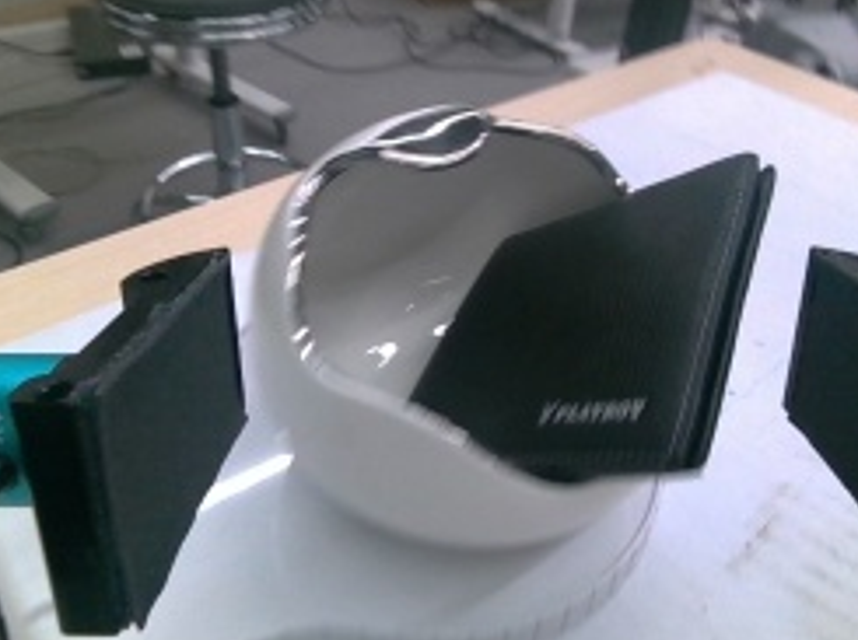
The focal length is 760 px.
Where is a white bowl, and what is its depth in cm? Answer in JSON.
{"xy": [404, 208], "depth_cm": 26.3}
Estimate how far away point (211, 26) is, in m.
0.971
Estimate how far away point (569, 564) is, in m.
0.231
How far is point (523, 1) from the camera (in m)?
2.588
